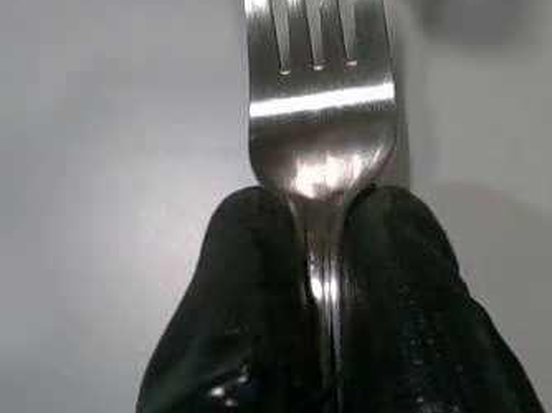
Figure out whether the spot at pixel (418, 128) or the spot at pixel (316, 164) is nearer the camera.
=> That would be the spot at pixel (316, 164).
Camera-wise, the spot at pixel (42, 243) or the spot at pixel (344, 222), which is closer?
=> Pretty sure it's the spot at pixel (344, 222).
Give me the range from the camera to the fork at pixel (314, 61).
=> Roughly 10.9 cm.
